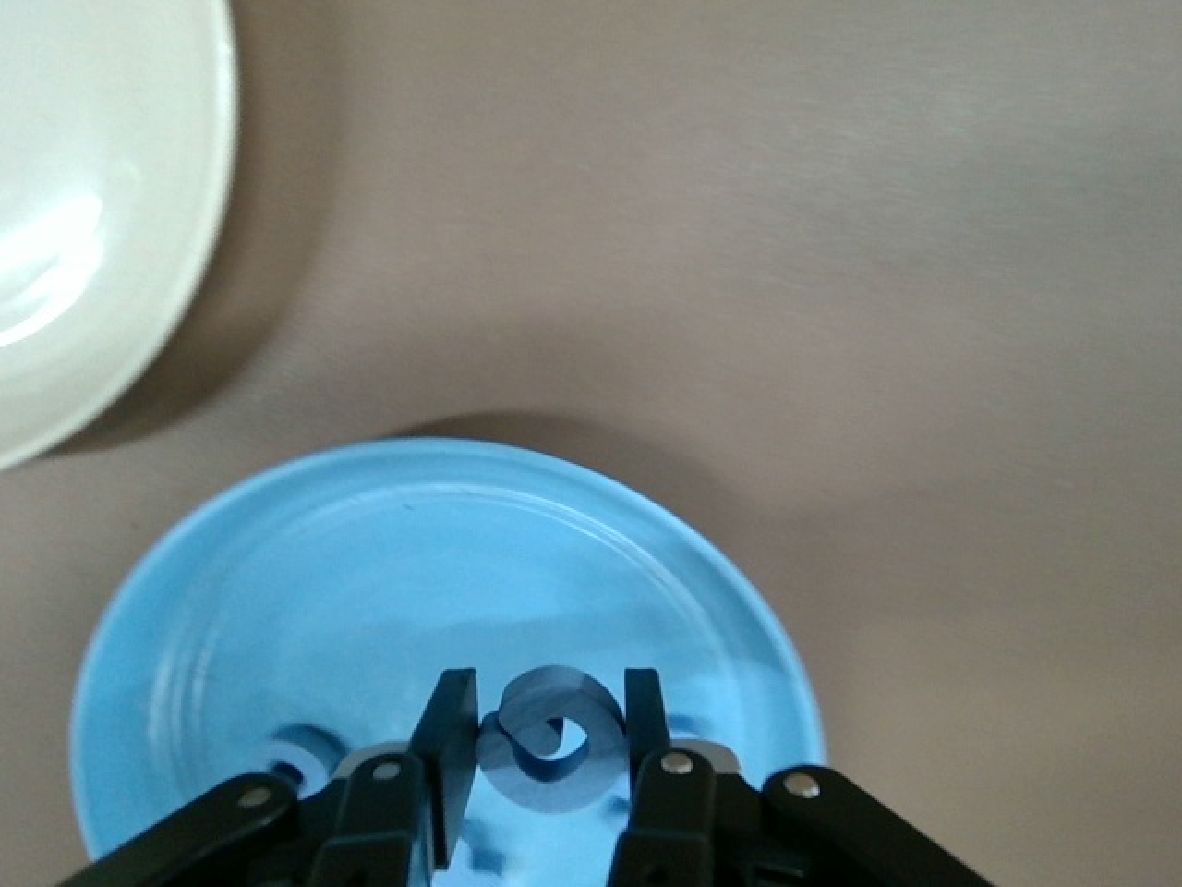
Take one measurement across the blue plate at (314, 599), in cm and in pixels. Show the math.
True size ~ 17.1 cm
Opposite edges: (84, 664), (756, 593)
Size in the image = sqrt((756 - 84)**2 + (664 - 593)**2) = 676 px
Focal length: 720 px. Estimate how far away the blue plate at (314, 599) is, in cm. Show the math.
Distance from the camera = focal length * true size / size in the image = 720 * 17.1 / 676 = 18.2 cm
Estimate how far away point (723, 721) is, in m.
0.202
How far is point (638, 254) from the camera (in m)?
0.184
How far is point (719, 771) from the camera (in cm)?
13.1
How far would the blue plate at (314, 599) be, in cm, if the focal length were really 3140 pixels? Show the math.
Distance from the camera = focal length * true size / size in the image = 3140 * 17.1 / 676 = 79.4 cm
